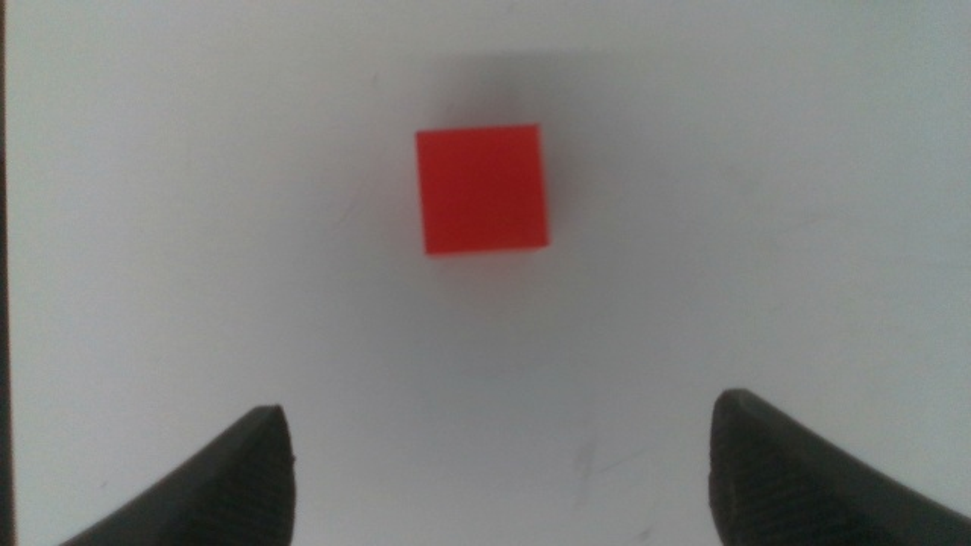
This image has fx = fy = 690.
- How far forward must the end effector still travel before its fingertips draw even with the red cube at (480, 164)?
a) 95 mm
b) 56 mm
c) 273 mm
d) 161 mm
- d
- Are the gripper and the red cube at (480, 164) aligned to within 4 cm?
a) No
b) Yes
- b
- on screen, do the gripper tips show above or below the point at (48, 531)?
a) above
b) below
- a
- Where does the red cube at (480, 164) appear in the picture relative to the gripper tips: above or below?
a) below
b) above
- b
